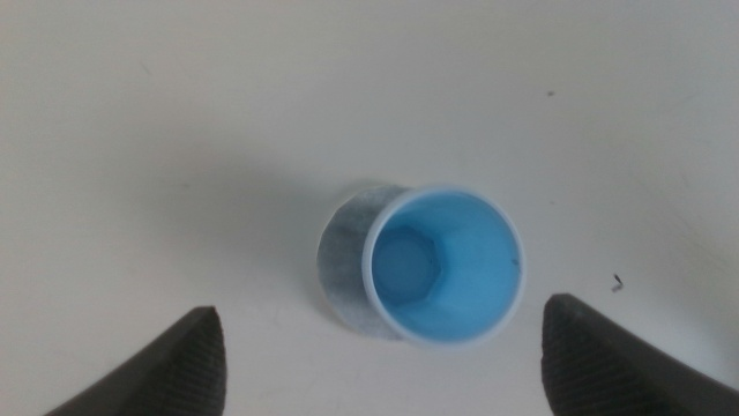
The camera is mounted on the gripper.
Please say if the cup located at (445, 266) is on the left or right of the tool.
right

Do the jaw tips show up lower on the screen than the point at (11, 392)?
no

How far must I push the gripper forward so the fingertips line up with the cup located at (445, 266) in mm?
approximately 152 millimetres

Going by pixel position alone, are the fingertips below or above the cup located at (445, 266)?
below

